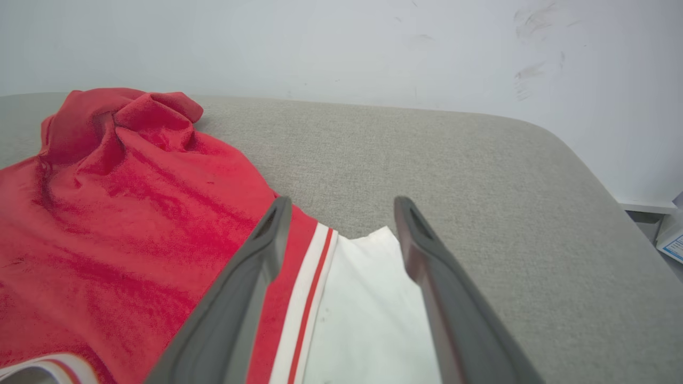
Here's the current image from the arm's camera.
estimated depth of the spot at x=302, y=322 (inches) = 6.5
the spot at x=513, y=20 depth estimate (inches) = 17.2
the spot at x=599, y=212 z distance from camera (inches) = 9.9
the spot at x=486, y=356 camera range (inches) = 2.2
range to the spot at x=571, y=239 (inches) = 8.7
farther target (the spot at x=166, y=330, the spot at x=503, y=246) = spot at x=503, y=246
